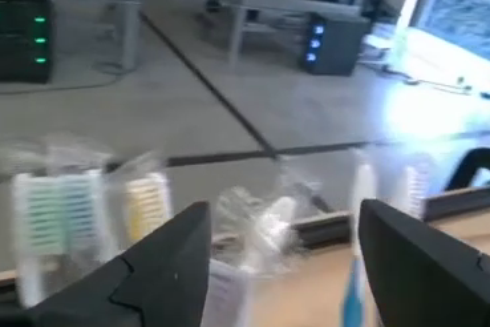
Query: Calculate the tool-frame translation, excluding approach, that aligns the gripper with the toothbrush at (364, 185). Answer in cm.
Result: 5.7 right; 5.5 down
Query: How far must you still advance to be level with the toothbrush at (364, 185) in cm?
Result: 13.4
